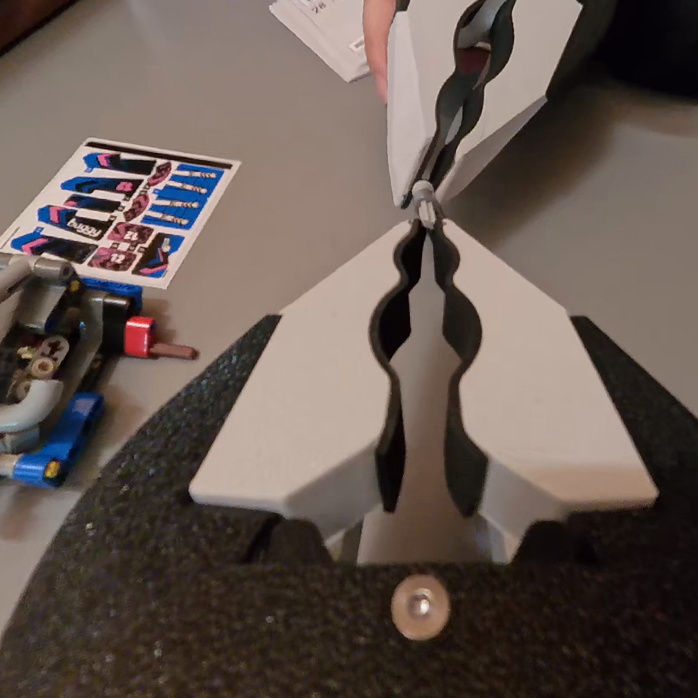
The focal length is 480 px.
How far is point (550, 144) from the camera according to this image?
0.230 meters

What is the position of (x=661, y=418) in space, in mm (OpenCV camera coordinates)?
(50, 11, 71)

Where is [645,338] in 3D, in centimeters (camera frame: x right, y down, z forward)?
(12.1, -0.5, 17.9)

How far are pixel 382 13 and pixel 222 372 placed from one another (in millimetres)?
177

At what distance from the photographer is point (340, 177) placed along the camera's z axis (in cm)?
23.5

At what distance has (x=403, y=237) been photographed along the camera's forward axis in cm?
11.9

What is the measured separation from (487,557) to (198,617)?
0.123 m

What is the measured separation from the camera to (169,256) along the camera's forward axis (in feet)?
0.736

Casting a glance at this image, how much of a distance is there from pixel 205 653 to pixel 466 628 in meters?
0.026

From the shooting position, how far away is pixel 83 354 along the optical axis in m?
0.194

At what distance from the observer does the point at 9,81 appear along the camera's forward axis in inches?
11.53

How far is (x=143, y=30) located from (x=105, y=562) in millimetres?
352

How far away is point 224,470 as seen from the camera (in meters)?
0.075

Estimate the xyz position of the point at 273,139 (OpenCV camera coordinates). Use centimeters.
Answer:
(-3.9, -11.4, 25.2)

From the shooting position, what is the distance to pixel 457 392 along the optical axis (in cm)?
8.0

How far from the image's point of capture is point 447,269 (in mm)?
113

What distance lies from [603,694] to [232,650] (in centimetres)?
3.5
